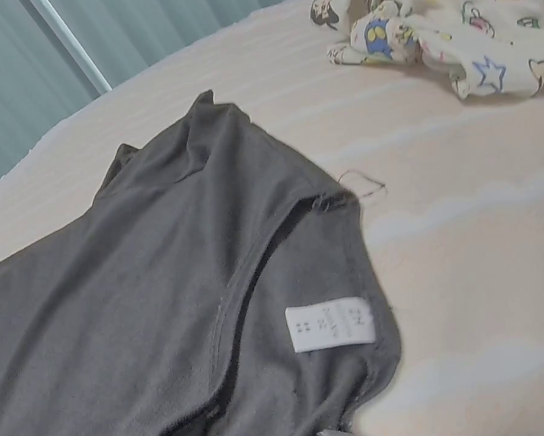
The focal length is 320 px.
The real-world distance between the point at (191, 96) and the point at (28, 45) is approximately 150.9 centimetres.
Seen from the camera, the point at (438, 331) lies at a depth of 11.3 centimetres.
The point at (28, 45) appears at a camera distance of 124.9 centimetres.
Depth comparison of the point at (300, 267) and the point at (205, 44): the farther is the point at (205, 44).
